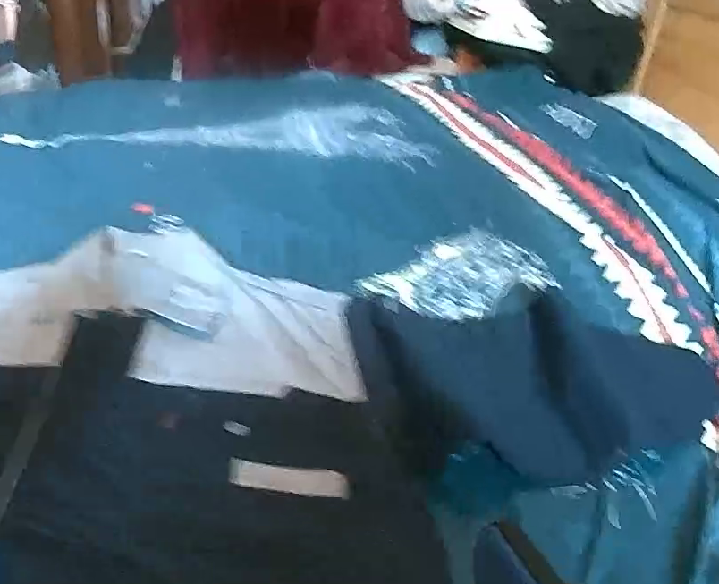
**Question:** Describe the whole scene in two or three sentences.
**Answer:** A dark navy garment with a pale upper section is laid out on a large teal-blue cloth that has white and red patterned bands. A crinkly, shiny clear item lies near the garment's sleeve. Behind the cloth there are dark red fabric, other black and white items and some wooden surfaces, and the picture is somewhat blurry.

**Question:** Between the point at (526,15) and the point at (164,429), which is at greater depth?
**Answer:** point at (526,15)

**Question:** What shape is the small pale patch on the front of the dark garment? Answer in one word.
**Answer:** Rectangle

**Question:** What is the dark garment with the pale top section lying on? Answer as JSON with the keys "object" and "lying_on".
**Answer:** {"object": "dark garment with a pale top section", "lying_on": "blue-teal cloth"}

